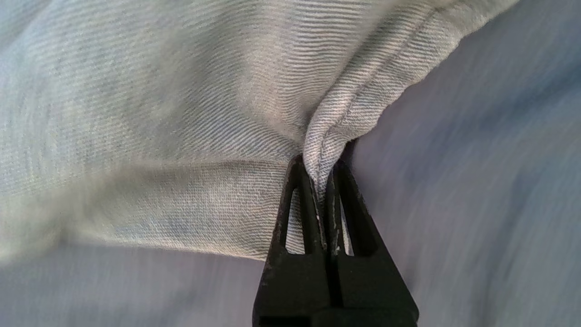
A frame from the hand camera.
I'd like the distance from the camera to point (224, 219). 11.8 cm from the camera.
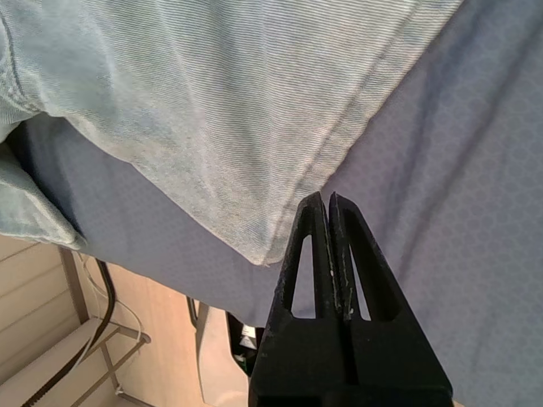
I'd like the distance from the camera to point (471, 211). 18.1 cm from the camera.
